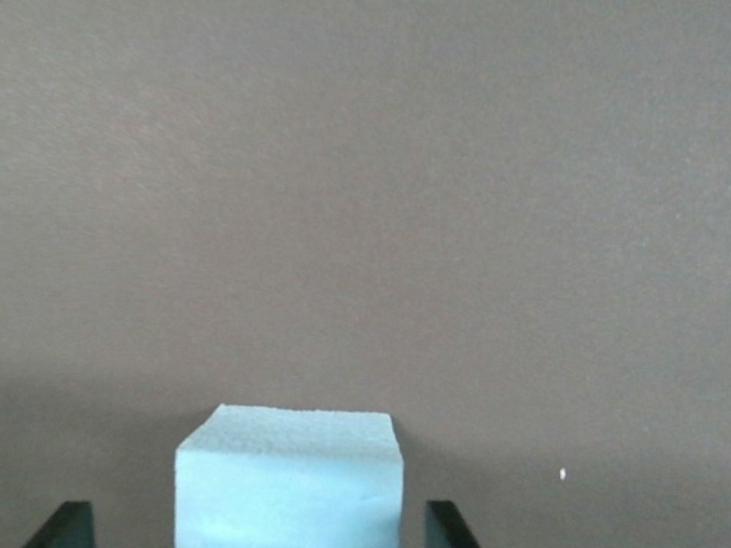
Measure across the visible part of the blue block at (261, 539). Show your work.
True size: about 5.5 cm
Edges: (176, 538), (397, 541)
Apparent size = sqrt((397 - 176)^2 + (541 - 538)^2) = 221 px
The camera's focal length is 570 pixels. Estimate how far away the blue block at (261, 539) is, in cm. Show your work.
Distance from the camera = focal length * true size / apparent size = 570 * 5.5 / 221 = 14.2 cm
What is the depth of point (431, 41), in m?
0.190
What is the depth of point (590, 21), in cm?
18.6
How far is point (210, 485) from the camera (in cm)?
14.2
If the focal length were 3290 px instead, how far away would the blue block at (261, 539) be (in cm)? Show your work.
Distance from the camera = focal length * true size / apparent size = 3290 * 5.5 / 221 = 81.9 cm
